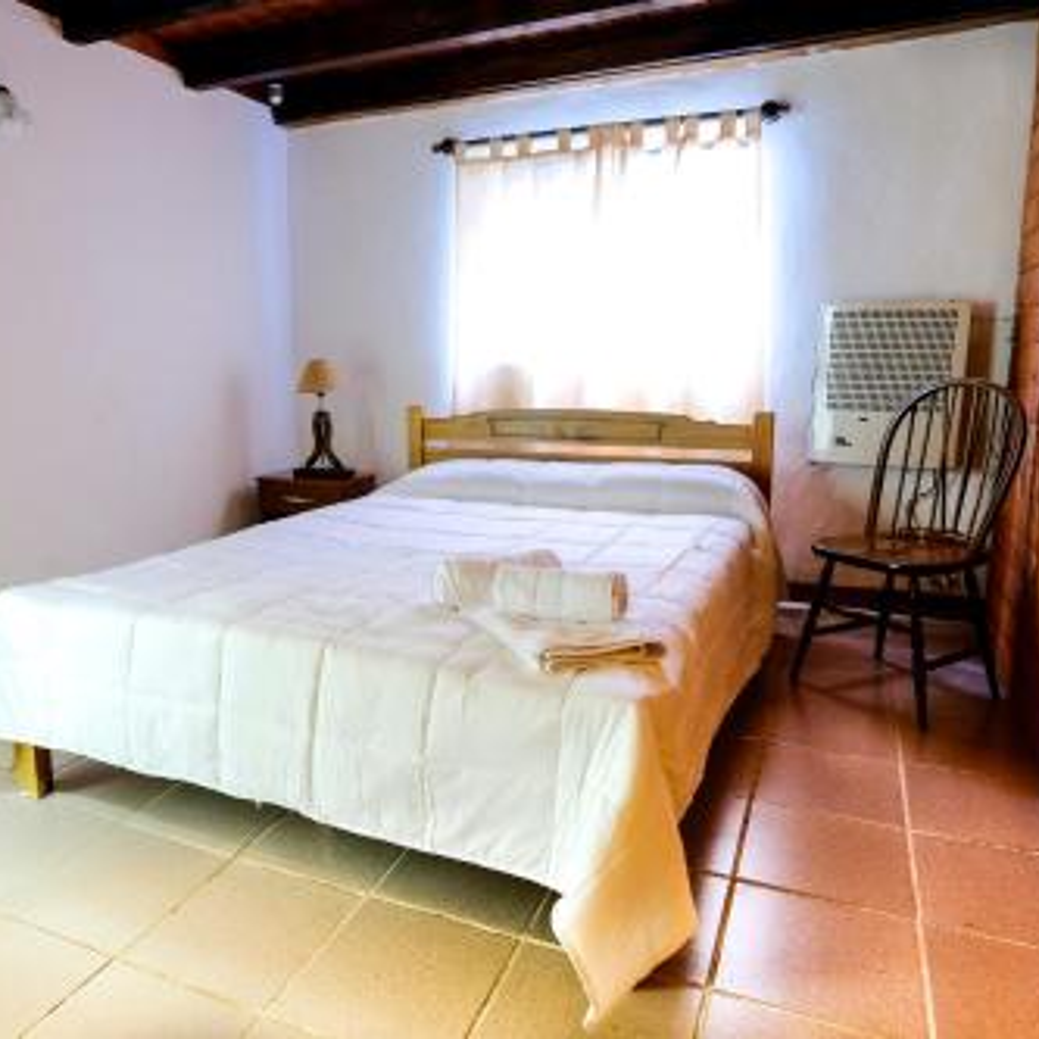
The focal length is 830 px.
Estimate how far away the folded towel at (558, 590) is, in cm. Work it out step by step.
Endpoints: (489, 589), (628, 599)
Actual size ≈ 28.9 cm
Size in the image = √((628 − 489)² + (599 − 589)²) = 139 px
Depth = focal length × actual size ÷ size in the image = 830 × 28.9 ÷ 139 = 172.6 cm
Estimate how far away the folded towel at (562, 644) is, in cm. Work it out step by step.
Endpoints: (462, 616), (666, 645)
Actual size ≈ 38.2 cm
Size in the image = √((666 − 462)² + (645 − 616)²) = 206 px
Depth = focal length × actual size ÷ size in the image = 830 × 38.2 ÷ 206 = 153.9 cm
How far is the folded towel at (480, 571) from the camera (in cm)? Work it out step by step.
Endpoints: (439, 573), (560, 566)
Actual size ≈ 26.6 cm
Size in the image = √((560 − 439)² + (573 − 566)²) = 121 px
Depth = focal length × actual size ÷ size in the image = 830 × 26.6 ÷ 121 = 182.5 cm
